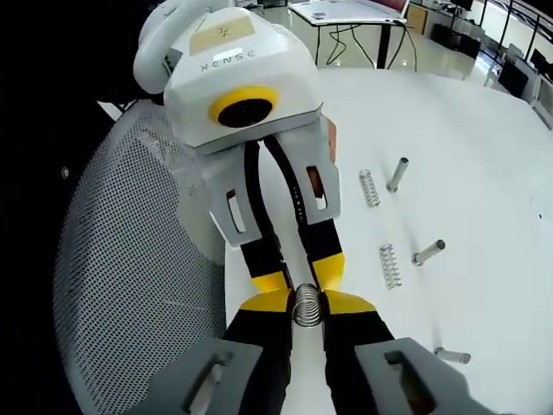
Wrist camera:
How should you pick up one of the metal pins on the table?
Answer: Close your fingers gently around its shaft so it doesn't slip or roll away.
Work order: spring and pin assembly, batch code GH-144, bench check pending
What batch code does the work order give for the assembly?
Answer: The work order gives the batch code as GH-144.
The surface at 209,297 and the surface at 363,60: which is further from the camera?
Answer: surface at 363,60
What's the distance to the loose spring @ 390,264 from the camera position? Report lengths in centimetres.
Answer: 21.4
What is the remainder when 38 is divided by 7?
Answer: The remainder is 3
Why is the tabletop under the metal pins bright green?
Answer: It isn't green; the tabletop is white.
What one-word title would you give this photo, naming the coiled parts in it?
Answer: Springs
Taking the surface at 362,224 as the reference, how far behind it is the surface at 356,158 in depth? Report lengths in centimetres.
Answer: 5.7
